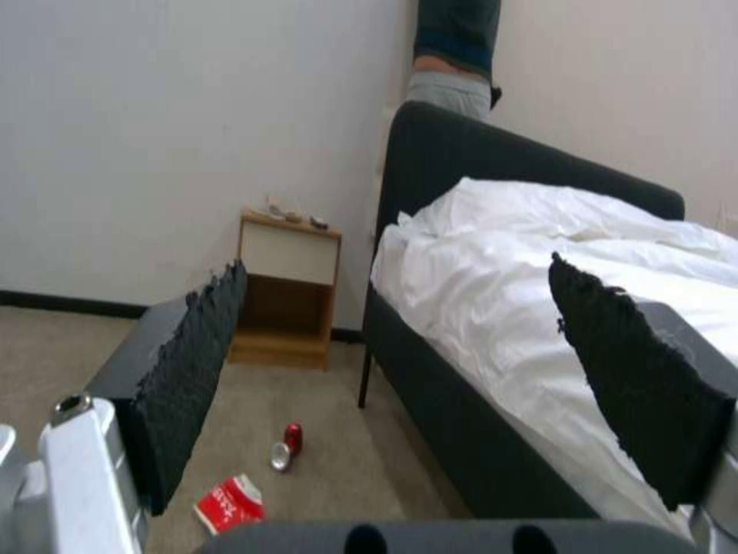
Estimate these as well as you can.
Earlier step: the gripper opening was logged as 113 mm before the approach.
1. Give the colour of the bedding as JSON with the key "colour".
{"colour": "white"}
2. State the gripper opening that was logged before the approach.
The gripper opening was logged as 113 mm.
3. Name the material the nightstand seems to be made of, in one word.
Wood
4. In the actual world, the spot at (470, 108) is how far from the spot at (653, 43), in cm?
140.2 cm.
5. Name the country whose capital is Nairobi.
Kenya
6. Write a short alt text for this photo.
A robot gripper reaches into a bedroom with an unmade bed, a small nightstand and litter on the carpet.
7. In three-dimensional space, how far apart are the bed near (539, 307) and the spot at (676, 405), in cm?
51.6 cm.
